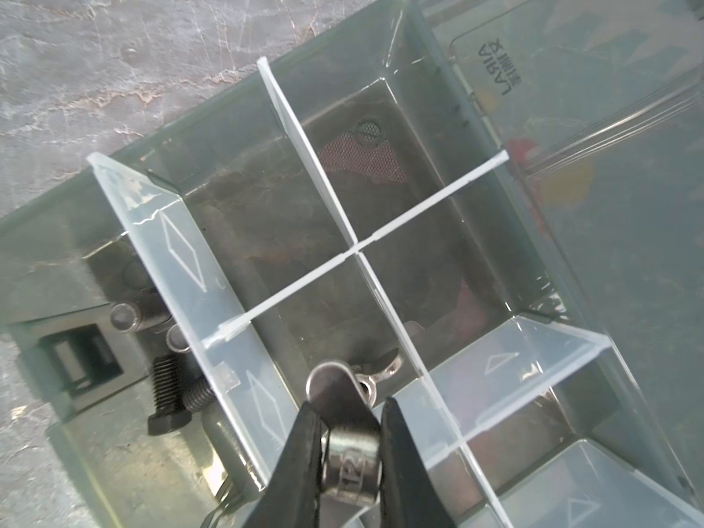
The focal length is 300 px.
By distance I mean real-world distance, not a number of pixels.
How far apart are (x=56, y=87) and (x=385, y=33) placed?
0.576 ft

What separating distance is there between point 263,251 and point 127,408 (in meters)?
0.090

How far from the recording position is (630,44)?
167 mm

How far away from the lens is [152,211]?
0.116m

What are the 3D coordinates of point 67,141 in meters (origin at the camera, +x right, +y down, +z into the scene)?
(-0.152, -0.061, 0.155)

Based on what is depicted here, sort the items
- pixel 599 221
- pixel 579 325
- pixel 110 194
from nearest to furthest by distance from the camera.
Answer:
pixel 110 194
pixel 579 325
pixel 599 221

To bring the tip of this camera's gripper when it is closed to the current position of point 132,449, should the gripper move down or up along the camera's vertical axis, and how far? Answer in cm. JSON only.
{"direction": "down", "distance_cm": 2.8}

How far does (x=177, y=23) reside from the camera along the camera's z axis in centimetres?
15.8

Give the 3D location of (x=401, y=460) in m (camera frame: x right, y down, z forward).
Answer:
(0.011, 0.039, 0.064)

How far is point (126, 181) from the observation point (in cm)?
10.9

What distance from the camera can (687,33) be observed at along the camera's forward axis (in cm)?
16.8

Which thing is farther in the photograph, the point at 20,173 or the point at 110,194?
the point at 20,173

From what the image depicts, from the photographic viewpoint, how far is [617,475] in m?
0.138

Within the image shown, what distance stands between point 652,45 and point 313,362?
257mm

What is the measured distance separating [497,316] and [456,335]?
2.5cm

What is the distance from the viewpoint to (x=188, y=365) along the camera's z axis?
0.154m

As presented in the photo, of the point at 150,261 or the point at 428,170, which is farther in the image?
the point at 428,170

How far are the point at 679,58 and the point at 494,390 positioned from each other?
214mm

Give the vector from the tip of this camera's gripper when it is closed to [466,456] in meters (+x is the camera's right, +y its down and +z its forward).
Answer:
(0.041, 0.015, 0.009)

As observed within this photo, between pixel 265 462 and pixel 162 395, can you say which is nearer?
pixel 265 462

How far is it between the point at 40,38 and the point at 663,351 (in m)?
0.379

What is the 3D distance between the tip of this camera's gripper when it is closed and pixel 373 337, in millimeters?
66

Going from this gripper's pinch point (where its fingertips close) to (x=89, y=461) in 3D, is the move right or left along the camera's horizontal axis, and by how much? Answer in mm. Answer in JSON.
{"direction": "left", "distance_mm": 97}

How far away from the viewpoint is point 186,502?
14.9 cm

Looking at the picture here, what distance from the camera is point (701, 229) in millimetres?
170

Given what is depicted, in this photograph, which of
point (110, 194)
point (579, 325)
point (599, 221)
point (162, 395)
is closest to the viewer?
point (110, 194)

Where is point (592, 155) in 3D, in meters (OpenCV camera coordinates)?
(0.137, -0.058, 0.166)
